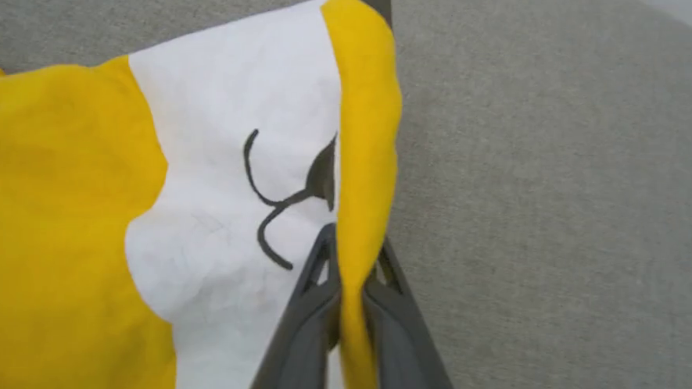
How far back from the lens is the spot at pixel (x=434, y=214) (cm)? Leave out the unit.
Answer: 16.4
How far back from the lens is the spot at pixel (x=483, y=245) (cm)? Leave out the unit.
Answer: 16.3
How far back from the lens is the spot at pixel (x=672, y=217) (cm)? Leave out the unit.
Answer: 18.5
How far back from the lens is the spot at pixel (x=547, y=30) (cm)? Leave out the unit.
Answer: 21.4
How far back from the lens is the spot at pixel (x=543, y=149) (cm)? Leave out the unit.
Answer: 18.6
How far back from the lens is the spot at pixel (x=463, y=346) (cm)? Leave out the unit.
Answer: 14.8
